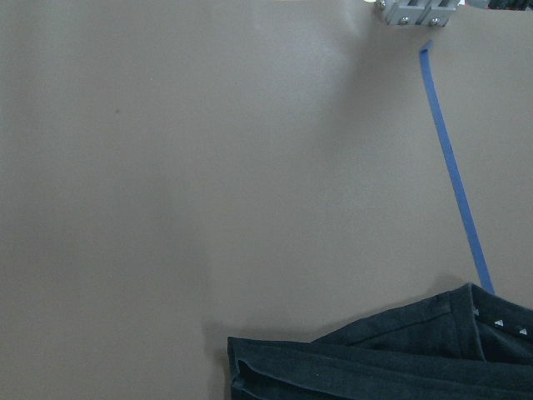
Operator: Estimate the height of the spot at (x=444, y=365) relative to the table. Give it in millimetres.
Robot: 18 mm
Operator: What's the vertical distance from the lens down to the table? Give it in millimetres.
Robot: 281 mm
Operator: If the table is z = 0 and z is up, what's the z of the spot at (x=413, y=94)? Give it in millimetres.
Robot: 0 mm
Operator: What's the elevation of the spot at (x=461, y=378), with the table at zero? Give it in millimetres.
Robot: 17 mm
